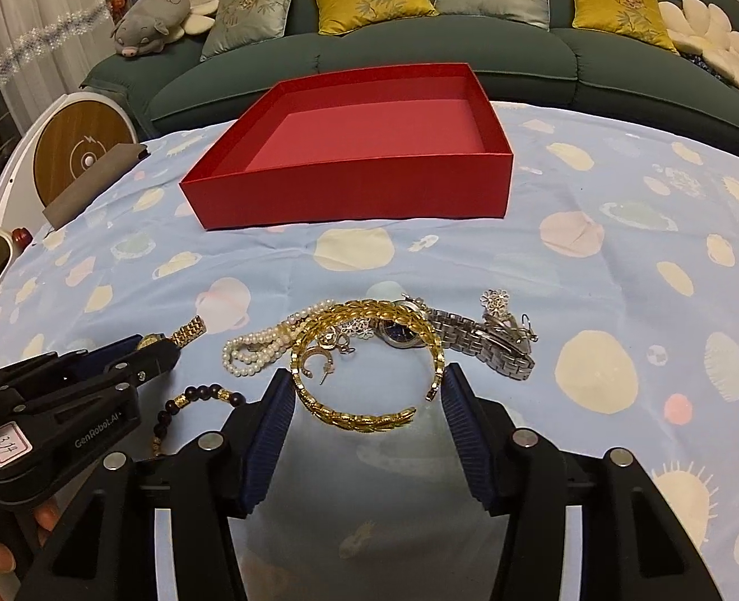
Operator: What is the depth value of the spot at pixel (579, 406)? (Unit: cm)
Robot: 13.4 centimetres or so.
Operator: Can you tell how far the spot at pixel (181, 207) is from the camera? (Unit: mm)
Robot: That's 299 millimetres.
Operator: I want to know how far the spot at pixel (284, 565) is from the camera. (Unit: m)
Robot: It's roughly 0.111 metres from the lens.
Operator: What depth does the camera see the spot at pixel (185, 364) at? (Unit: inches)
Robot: Approximately 7.2 inches.
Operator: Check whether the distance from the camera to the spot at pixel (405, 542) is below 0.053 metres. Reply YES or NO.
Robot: NO
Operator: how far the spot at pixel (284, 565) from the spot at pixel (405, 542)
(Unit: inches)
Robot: Somewhere around 2.0 inches.
